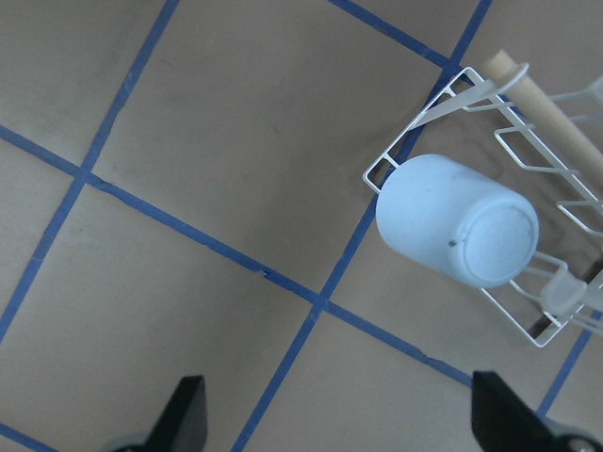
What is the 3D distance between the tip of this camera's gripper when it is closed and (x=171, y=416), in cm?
6.3

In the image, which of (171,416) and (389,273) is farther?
(389,273)

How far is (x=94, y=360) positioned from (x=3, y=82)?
254 millimetres

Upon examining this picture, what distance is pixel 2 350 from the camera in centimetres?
38.9

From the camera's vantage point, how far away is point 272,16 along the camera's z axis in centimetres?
37.7

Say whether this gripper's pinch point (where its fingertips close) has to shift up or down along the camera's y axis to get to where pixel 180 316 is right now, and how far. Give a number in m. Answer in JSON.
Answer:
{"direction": "down", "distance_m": 0.024}

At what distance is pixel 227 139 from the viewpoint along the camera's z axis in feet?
1.257

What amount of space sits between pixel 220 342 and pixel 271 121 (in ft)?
0.668

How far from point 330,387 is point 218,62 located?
30.8cm

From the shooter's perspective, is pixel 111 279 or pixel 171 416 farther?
pixel 111 279

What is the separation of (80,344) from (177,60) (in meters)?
0.265

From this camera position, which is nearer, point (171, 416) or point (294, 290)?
point (171, 416)

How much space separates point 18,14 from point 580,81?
1.623 ft

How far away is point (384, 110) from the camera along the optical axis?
0.387m

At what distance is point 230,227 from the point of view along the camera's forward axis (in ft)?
1.277

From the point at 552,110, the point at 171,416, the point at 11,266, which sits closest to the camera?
the point at 171,416

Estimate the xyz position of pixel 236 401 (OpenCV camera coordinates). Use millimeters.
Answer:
(-61, 161, 402)

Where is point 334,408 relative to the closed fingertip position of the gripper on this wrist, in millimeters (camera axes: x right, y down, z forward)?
(17, 111, 246)

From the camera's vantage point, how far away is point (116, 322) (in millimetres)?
391

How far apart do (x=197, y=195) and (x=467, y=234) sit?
0.238 metres

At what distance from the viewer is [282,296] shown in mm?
396

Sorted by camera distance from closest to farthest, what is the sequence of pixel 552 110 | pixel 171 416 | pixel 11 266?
pixel 171 416, pixel 552 110, pixel 11 266

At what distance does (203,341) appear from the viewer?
39.6 centimetres

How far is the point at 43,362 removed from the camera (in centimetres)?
39.1

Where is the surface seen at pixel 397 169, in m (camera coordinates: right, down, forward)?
(0.064, -0.039, 0.302)

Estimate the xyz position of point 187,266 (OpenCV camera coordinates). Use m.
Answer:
(-0.104, 0.036, 0.390)

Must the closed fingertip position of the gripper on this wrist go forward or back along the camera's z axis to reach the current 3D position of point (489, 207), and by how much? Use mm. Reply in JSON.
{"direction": "forward", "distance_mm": 75}
